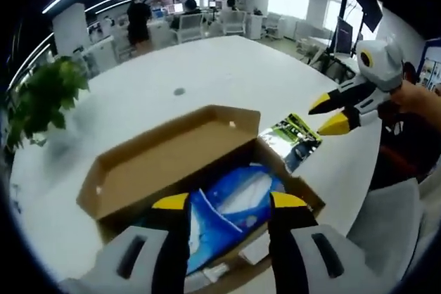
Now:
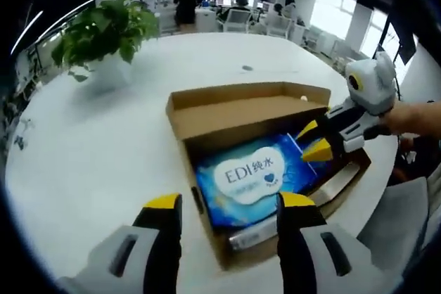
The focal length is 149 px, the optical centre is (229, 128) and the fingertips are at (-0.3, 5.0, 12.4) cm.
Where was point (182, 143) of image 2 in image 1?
[98, 222]
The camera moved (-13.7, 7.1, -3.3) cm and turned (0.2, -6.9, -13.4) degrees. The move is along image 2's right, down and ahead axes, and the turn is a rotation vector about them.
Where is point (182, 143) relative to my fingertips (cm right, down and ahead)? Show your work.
In image 1: (98, 222)
Lens distortion: too large to triangulate
Depth ~ 17.0 cm
Right of the camera ~ -5.6 cm
Down from the camera ~ 1.7 cm
Offset = (right, down, depth) - fingertips = (-5.6, 1.7, 17.0) - (-0.3, 5.0, 12.4) = (-5.3, -3.3, 4.6) cm
Would closing now pinch that exact spot? no
